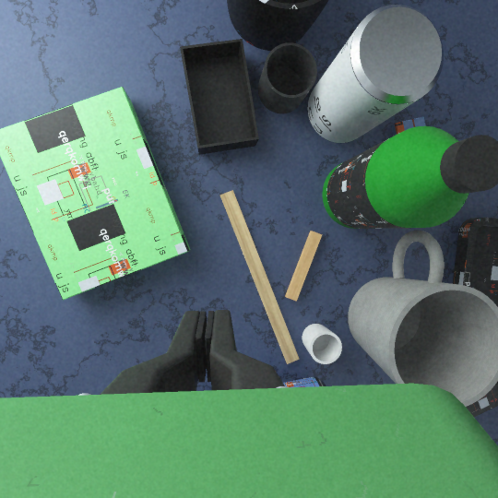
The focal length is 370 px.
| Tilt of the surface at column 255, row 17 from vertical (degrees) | 4° |
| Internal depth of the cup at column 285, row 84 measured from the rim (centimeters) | 4.1 cm |
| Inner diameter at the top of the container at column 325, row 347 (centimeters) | 2.6 cm |
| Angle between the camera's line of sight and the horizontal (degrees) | 84° |
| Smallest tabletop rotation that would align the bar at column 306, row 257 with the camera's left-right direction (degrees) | 69° |
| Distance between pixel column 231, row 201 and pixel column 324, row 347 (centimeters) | 17.2 cm |
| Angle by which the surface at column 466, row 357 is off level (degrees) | 86° |
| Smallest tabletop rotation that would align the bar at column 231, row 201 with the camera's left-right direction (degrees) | 68° |
